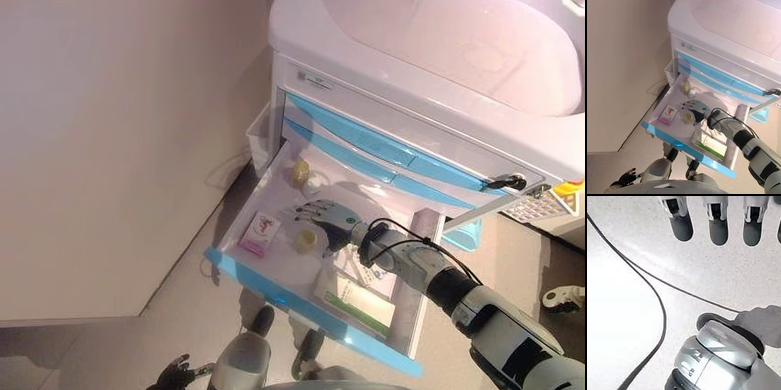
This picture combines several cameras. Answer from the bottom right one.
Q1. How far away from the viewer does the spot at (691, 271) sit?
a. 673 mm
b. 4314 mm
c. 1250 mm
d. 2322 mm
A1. a

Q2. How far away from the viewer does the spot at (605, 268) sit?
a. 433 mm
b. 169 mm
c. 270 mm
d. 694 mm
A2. d

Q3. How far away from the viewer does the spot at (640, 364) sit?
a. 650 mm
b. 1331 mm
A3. a

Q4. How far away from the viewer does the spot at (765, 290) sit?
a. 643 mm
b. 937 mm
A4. a

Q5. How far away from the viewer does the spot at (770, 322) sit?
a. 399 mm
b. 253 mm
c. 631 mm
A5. c

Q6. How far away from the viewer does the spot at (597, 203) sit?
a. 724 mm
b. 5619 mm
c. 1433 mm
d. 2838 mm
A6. a

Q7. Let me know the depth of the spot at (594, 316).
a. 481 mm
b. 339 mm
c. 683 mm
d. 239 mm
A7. c

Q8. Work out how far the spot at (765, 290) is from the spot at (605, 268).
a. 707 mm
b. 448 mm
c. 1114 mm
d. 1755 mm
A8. b

